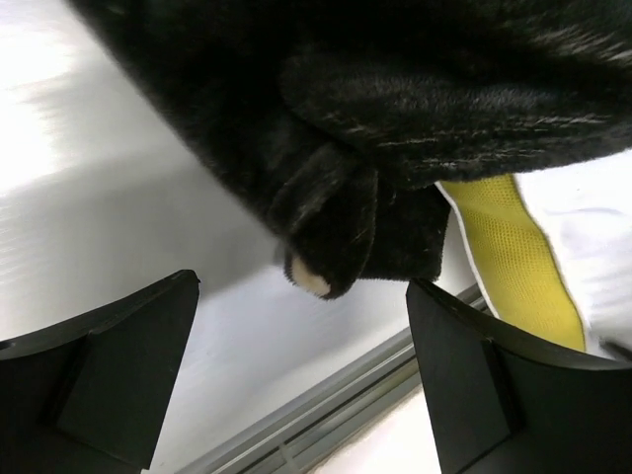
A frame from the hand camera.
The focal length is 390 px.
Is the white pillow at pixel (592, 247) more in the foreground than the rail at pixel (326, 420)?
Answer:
Yes.
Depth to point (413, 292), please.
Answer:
Roughly 13.8 centimeters.
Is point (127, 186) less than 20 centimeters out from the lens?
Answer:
Yes.
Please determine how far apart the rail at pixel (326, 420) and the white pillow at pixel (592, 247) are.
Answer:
Around 15.4 centimeters, point to point.
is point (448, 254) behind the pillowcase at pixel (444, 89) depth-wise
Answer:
Yes.
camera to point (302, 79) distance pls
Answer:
The camera is 11.9 centimeters from point (302, 79).
